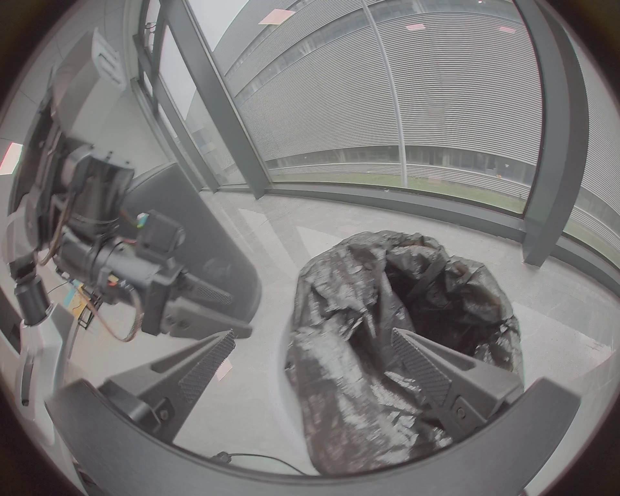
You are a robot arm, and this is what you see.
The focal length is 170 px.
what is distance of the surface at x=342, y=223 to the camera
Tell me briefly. Seen from the camera, the surface at x=342, y=223 lies at a depth of 662 mm.
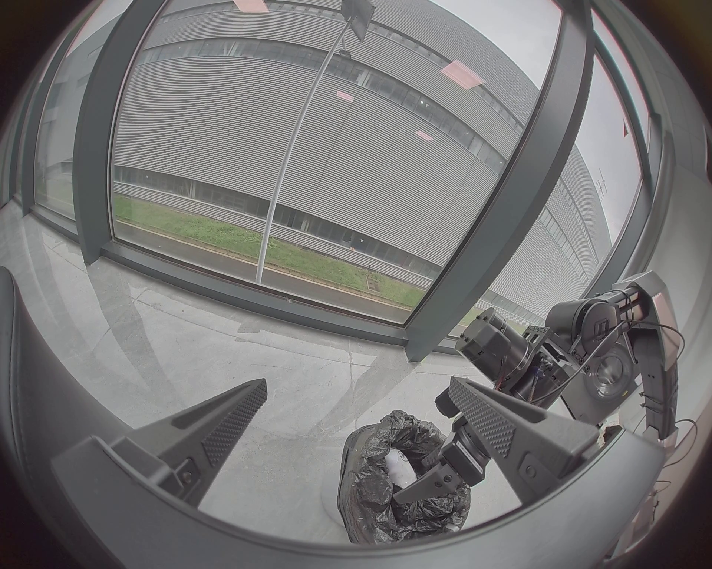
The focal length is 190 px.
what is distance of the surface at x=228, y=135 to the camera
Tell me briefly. Seen from the camera, the surface at x=228, y=135 lies at a depth of 378 mm.
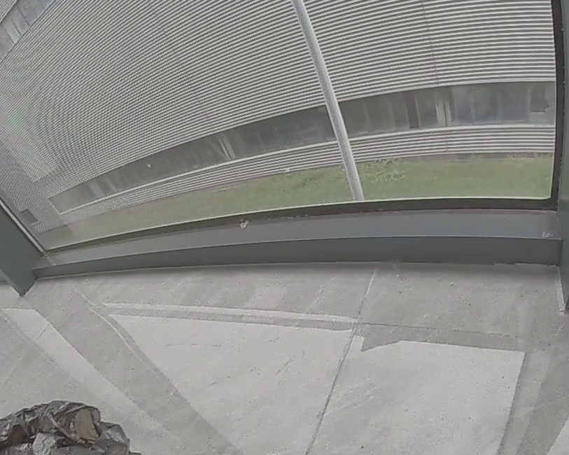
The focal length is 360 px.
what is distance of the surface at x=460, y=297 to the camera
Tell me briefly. Seen from the camera, the surface at x=460, y=297 lies at a depth of 461 mm.
